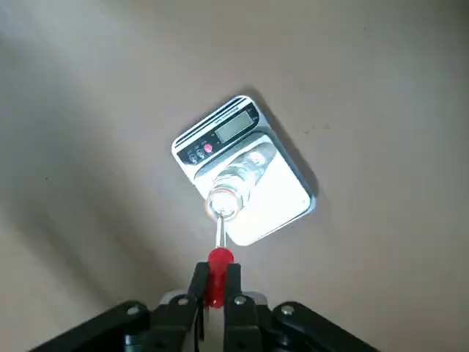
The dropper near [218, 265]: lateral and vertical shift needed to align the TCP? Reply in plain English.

Adjust 0.0 centimeters left and 0.8 centimeters up.

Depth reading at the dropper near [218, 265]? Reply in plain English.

Close to 15.2 centimeters.

